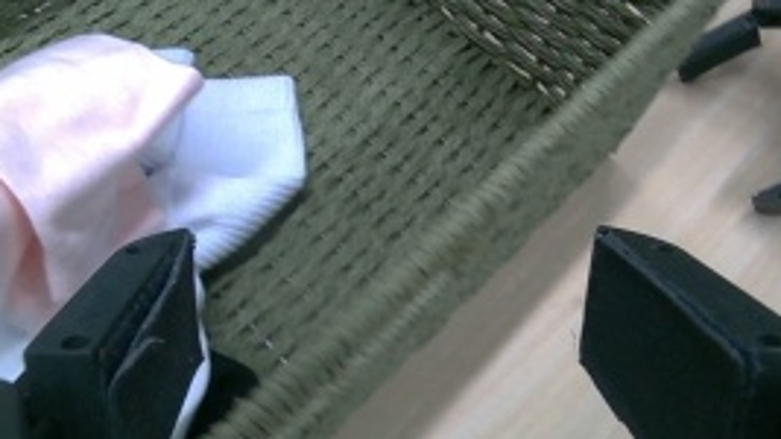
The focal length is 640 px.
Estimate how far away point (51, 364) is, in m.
0.07
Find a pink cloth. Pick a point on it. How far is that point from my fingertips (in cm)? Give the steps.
Where the fingertips would meet: pixel (388, 267), depth ≈ 11.2 cm
Pink cloth: pixel (30, 203), depth ≈ 19.2 cm
Ahead = object depth − fingertip depth = 19.2 − 11.2 = 8.0 cm
Right of the fingertips ≈ -10.1 cm
Down from the fingertips ≈ -1.5 cm
Distance = √(ahead² + right² + down²) = √(8.0² + (-10.1)² + (-1.5)²) = 13.0 cm
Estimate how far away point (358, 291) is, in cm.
26.1
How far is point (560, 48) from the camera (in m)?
0.29
